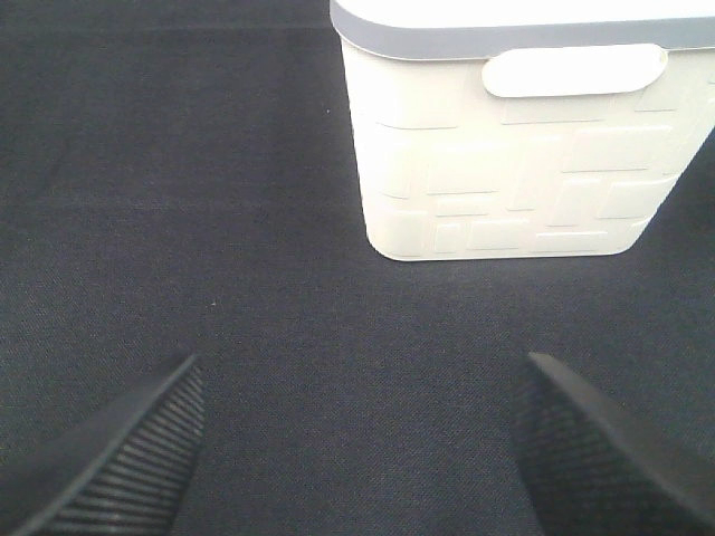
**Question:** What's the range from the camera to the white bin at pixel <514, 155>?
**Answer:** The depth is 0.362 meters.

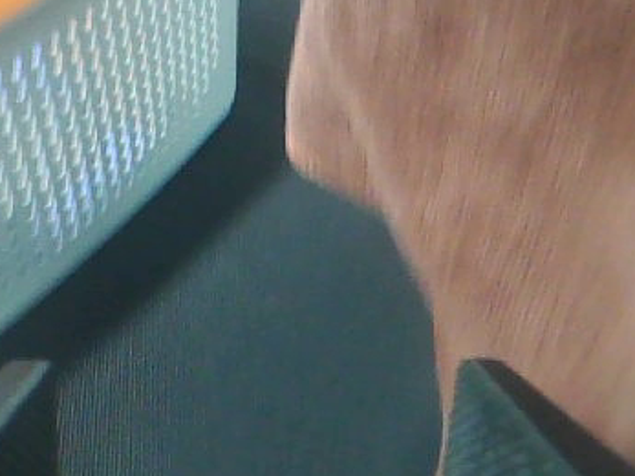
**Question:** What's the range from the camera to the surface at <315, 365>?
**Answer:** The depth is 0.420 meters.

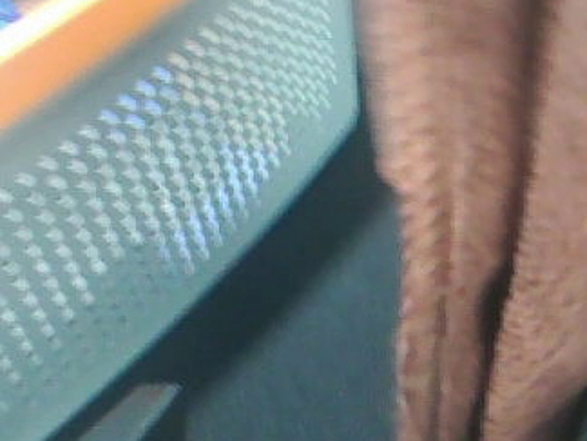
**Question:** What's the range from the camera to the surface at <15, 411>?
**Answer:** The depth is 0.405 meters.

